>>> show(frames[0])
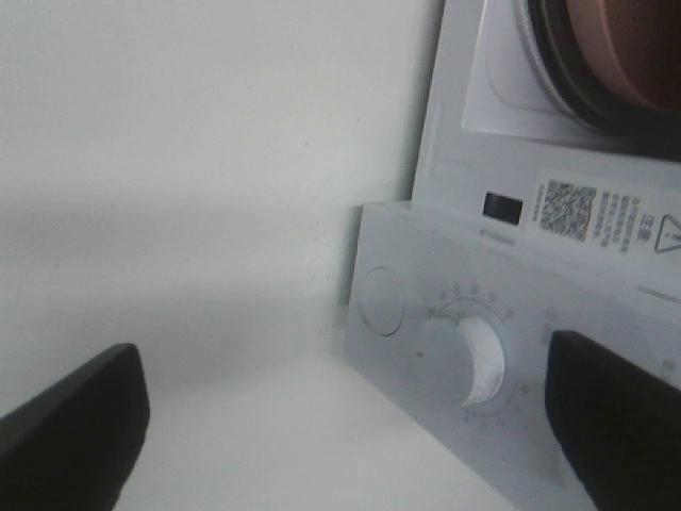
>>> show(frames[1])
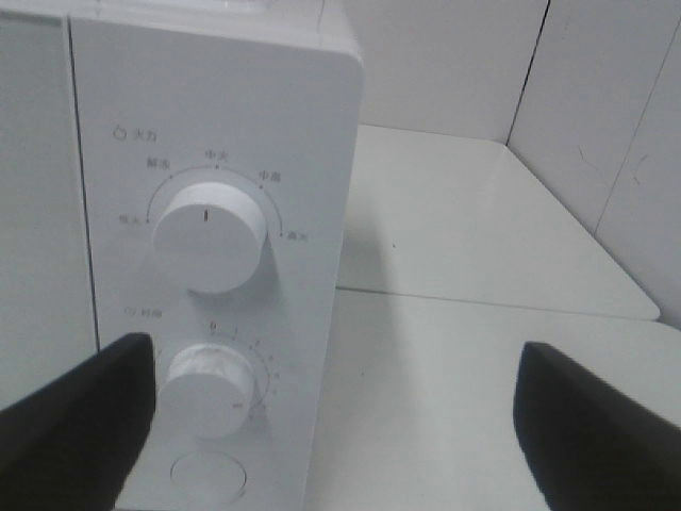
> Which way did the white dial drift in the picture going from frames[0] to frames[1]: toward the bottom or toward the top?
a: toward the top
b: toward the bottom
a
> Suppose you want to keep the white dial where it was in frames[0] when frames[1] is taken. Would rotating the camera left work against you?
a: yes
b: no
b
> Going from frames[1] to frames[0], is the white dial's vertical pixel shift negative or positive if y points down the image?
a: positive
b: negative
a
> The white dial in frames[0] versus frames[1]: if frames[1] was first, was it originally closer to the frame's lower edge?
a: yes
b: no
b
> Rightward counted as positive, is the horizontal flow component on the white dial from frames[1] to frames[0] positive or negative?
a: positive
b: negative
a
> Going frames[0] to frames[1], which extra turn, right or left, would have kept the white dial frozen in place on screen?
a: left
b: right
a
